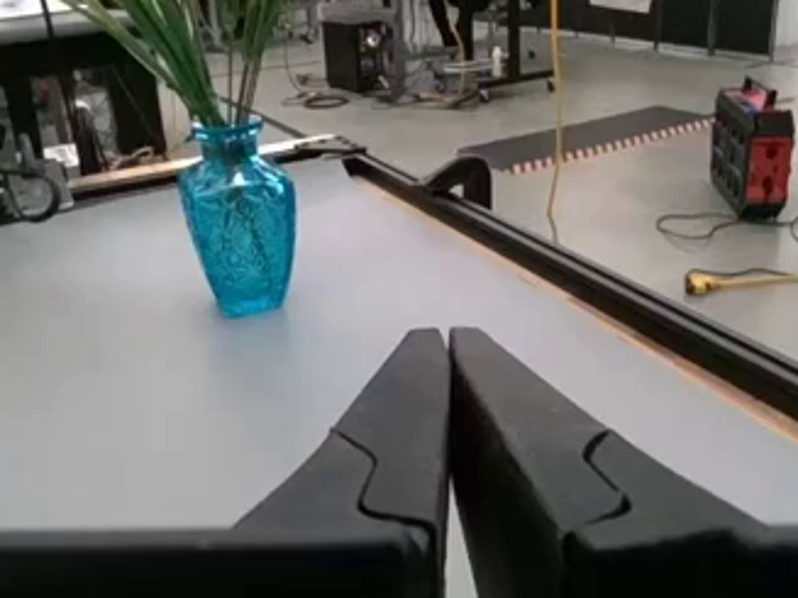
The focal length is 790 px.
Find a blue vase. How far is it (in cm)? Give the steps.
Pixel: (240, 191)
Endpoints: (222, 127), (263, 310)
Span in the image = √((263 − 222)² + (310 − 127)²) = 188 px
True span ≈ 12.7 cm
Depth = focal length × true span ÷ span in the image = 790 × 12.7 ÷ 188 = 53.4 cm
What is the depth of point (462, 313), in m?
0.527
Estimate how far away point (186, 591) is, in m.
0.035
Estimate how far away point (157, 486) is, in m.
0.371
